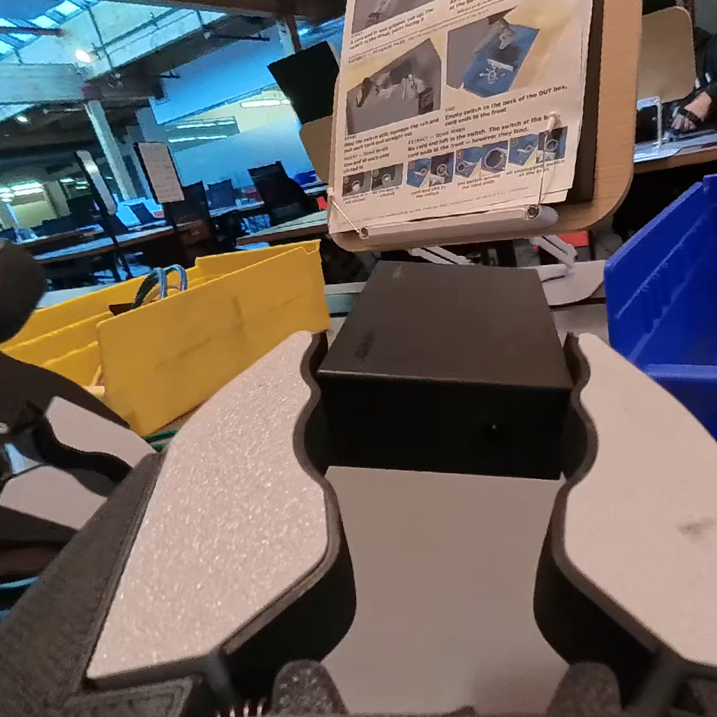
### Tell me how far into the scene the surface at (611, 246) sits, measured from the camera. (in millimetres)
2839 mm

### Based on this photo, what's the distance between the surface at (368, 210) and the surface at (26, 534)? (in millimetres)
445 mm

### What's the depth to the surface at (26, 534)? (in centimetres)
26.0 cm

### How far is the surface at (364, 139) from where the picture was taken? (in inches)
24.5 in

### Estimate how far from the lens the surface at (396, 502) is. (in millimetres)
301 mm

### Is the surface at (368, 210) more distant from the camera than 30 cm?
yes

